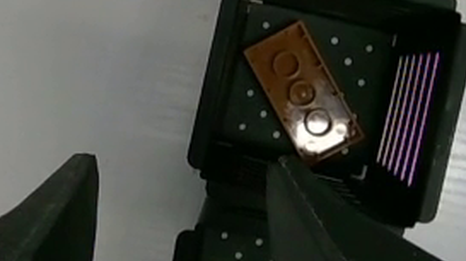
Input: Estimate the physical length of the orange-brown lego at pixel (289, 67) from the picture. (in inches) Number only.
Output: 2.5
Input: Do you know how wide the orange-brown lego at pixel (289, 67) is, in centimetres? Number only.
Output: 3.0
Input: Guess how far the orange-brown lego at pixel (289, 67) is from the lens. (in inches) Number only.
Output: 12.6
